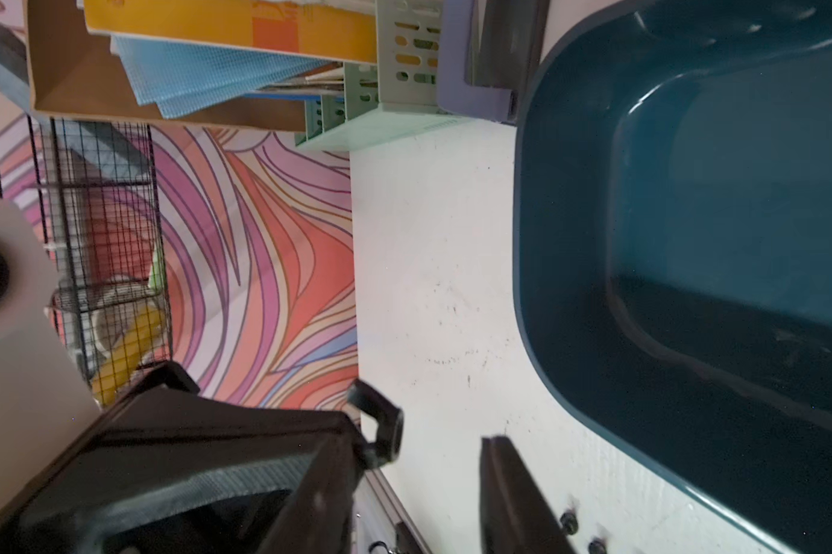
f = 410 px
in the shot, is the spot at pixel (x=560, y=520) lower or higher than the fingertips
Lower
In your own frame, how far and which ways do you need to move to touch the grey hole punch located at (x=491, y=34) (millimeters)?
Right: 48 mm / up: 76 mm / forward: 269 mm
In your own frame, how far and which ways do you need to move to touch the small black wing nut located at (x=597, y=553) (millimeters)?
Right: 111 mm / down: 203 mm / forward: 86 mm
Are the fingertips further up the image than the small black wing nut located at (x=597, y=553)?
Yes
